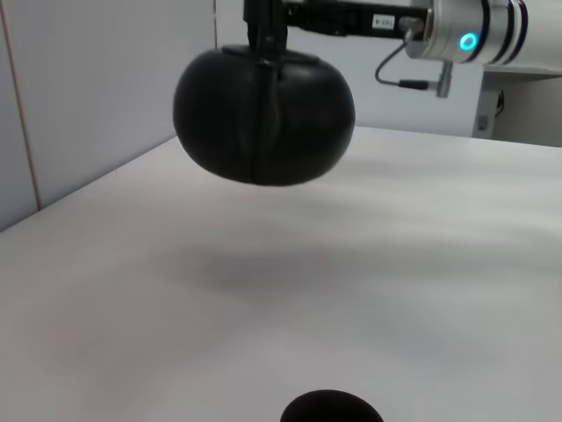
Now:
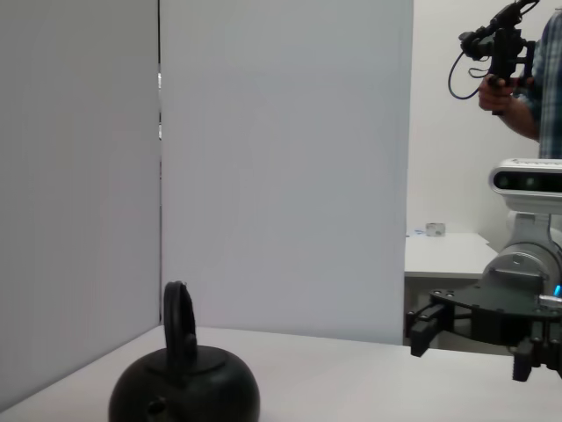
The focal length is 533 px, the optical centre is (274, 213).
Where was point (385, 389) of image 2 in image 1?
[455, 179]
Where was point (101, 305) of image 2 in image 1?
[161, 89]
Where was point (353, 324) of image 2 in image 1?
[420, 116]
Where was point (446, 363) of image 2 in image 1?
[519, 156]
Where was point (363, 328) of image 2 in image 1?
[430, 120]
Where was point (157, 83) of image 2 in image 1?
out of view
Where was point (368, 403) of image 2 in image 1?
[438, 192]
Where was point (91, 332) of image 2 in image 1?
[154, 116]
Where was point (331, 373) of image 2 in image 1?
[398, 163]
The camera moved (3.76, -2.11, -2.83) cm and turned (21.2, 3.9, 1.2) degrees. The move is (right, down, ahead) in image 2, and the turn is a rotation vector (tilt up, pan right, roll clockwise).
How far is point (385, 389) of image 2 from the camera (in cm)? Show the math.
Same point in image 1: (455, 179)
Lens distortion: small
With the camera's turn undone = (455, 179) rotated by (-21.2, -3.9, -1.2) degrees = (423, 377)
Parallax in x = 423 - 385 = 38 px
Pixels from centre = 423 - 274 = 149 px
Depth = (focal length · move right - pixels from centre · move ahead) / parallax = (533 · 3.76 - 149 · (-2.83)) / 38 = (2004.08 - (-421.67)) / 38 = 2425.75 / 38 = 63.8 cm
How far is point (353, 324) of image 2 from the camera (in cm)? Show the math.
Same point in image 1: (420, 116)
Lens distortion: small
With the camera's turn undone = (420, 116) rotated by (-21.2, -3.9, -1.2) degrees = (381, 313)
Parallax in x = 381 - 353 = 28 px
Pixels from centre = 381 - 274 = 107 px
Depth = (focal length · move right - pixels from centre · move ahead) / parallax = (533 · 3.76 - 107 · (-2.83)) / 28 = (2004.08 - (-302.81)) / 28 = 2306.89 / 28 = 82.4 cm
